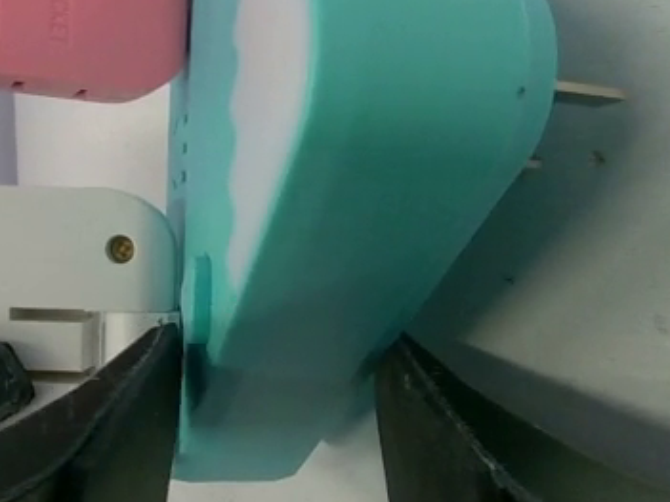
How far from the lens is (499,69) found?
0.299 ft

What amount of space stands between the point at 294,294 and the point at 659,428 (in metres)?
0.055

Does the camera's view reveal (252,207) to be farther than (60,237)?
No

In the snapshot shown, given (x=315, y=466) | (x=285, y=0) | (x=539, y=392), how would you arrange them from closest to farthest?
1. (x=285, y=0)
2. (x=539, y=392)
3. (x=315, y=466)

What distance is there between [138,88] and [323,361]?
0.066 m

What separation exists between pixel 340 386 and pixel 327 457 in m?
0.062

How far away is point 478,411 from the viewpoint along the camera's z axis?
0.328ft

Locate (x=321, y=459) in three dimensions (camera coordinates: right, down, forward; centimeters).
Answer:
(-0.4, 5.4, 19.6)

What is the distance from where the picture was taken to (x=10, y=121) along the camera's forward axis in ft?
2.297

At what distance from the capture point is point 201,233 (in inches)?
5.28

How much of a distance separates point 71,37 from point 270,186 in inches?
2.71

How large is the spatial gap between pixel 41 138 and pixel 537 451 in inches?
21.95

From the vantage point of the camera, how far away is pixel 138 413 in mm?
104

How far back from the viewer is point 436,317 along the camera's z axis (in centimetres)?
15.3

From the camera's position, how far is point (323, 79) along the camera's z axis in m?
0.086

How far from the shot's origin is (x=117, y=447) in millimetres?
90

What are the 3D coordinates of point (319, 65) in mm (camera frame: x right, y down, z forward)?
(-2, -21, 86)

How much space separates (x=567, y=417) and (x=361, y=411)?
0.207 feet

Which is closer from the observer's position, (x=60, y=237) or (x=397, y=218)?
(x=397, y=218)

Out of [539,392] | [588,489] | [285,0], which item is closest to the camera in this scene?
[588,489]

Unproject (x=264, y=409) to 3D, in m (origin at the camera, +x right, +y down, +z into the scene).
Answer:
(-0.013, 0.030, 0.140)

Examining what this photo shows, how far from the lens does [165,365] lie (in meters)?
0.128

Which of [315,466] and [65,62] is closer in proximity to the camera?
[65,62]
